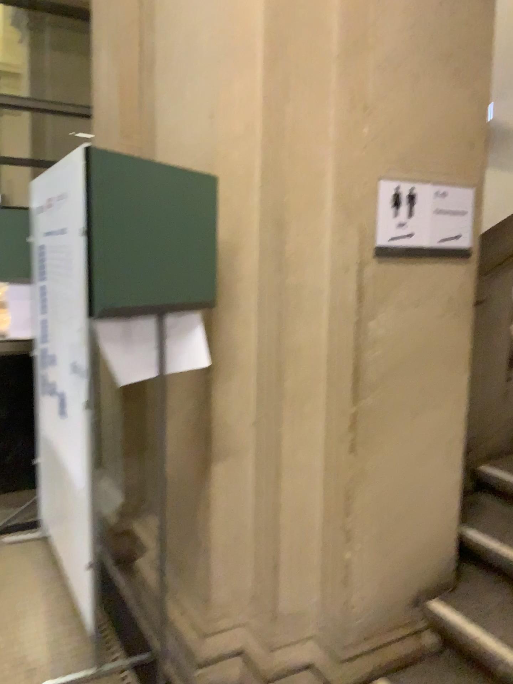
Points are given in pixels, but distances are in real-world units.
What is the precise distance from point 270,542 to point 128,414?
1200 millimetres

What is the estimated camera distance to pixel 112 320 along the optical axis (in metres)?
1.48

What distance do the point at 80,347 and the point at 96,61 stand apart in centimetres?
165

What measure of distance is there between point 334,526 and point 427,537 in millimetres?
420

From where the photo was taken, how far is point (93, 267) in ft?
4.83

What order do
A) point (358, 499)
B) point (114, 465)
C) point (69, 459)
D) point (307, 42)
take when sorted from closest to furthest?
point (307, 42), point (358, 499), point (69, 459), point (114, 465)

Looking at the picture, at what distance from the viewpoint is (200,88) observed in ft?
6.22

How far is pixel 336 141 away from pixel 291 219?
0.95ft

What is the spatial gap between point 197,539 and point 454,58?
1871 mm

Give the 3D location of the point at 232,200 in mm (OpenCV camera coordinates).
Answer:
(-85, -470, 1929)

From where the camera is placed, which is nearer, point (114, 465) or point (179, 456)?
point (179, 456)

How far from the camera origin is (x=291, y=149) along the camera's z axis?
71.3 inches

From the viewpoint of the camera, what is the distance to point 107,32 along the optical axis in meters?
2.81

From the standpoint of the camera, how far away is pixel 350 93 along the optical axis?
5.88 ft

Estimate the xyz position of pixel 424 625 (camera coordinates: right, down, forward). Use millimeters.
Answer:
(614, 1048, 2104)

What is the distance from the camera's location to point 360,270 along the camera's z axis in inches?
71.7

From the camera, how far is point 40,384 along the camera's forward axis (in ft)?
9.64

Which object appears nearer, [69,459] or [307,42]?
[307,42]

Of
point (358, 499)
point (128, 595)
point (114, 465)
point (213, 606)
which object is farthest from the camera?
point (114, 465)

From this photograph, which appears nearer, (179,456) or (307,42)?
(307,42)

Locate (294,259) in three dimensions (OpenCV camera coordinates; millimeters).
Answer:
(119, -265, 1875)

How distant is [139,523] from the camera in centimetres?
293

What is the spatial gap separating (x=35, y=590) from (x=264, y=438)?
5.04 feet
